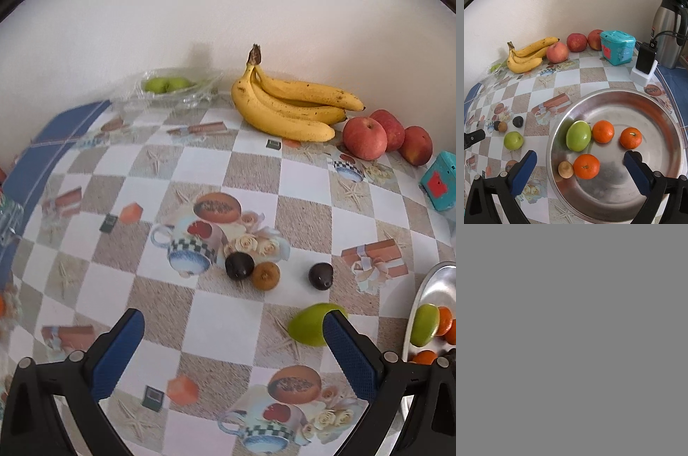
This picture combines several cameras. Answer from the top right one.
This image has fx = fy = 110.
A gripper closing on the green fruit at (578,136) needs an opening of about 4 centimetres.
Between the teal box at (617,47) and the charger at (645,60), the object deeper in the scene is the teal box.
